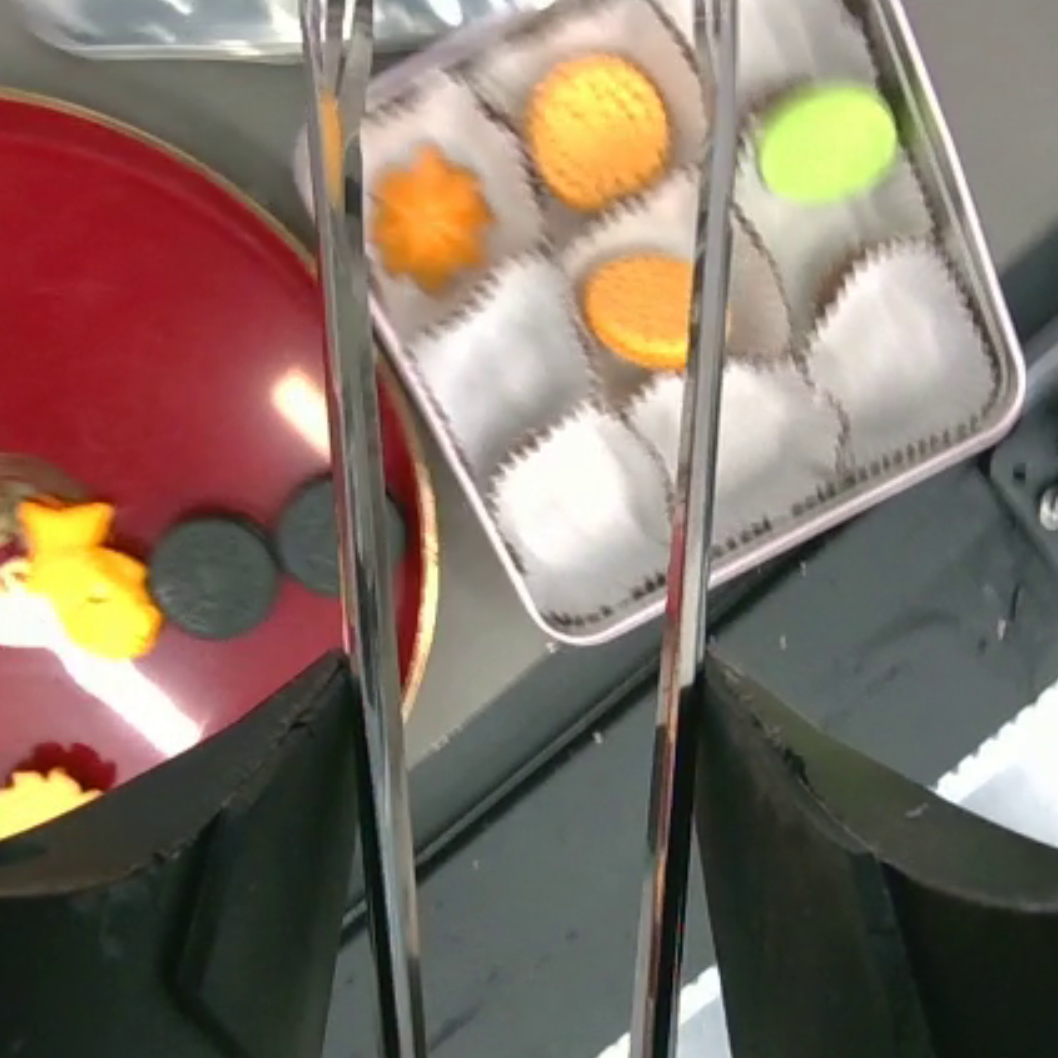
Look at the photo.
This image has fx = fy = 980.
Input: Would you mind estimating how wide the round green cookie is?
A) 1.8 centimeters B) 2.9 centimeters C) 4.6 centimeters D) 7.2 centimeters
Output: C
